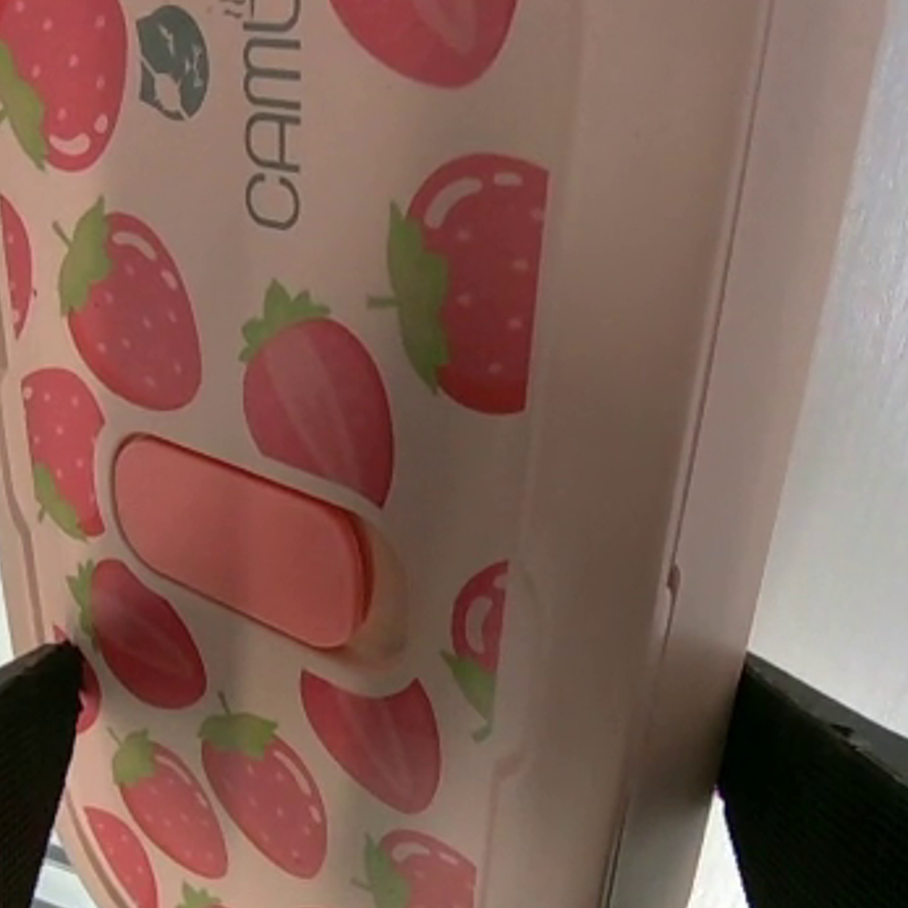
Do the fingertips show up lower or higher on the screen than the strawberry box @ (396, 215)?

lower

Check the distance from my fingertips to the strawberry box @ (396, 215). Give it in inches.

approx. 2.8 inches

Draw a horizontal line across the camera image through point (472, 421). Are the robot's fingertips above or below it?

below

